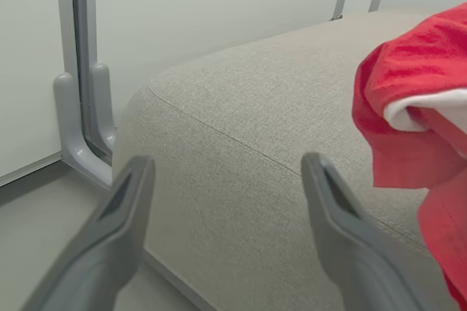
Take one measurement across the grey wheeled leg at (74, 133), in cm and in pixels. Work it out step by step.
Physical span ~ 19.5 cm
Opposite edges: (54, 83), (93, 180)
Span in the image = sqrt((93 - 54)**2 + (180 - 83)**2) = 105 px
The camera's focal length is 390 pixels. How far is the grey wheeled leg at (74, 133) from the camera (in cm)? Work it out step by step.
Depth = focal length * physical span / span in the image = 390 * 19.5 / 105 = 72.4 cm
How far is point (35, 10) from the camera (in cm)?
61.9
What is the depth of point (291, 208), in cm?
36.8
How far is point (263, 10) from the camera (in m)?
1.126
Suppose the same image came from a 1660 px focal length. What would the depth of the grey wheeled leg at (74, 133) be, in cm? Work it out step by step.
Depth = focal length * physical span / span in the image = 1660 * 19.5 / 105 = 308.3 cm
